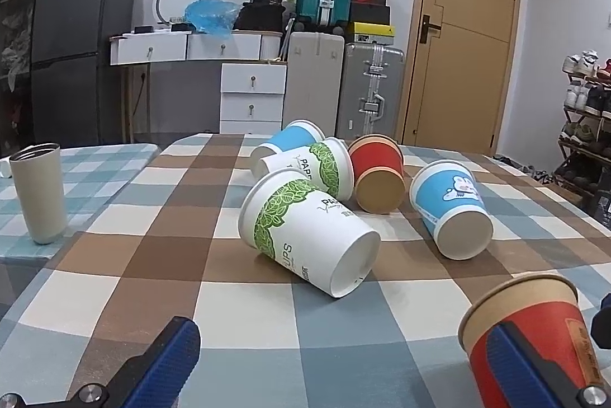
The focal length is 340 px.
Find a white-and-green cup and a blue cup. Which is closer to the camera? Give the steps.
White-and-green cup: at (296, 224), depth ≈ 24.2 cm
Blue cup: at (445, 196), depth ≈ 32.5 cm
Depths: 24.2 < 32.5
Closer: white-and-green cup
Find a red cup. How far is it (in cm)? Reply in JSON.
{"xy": [377, 160], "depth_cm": 41.0}
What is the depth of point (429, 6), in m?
2.212
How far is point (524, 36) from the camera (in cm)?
244.5
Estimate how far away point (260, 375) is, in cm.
18.1
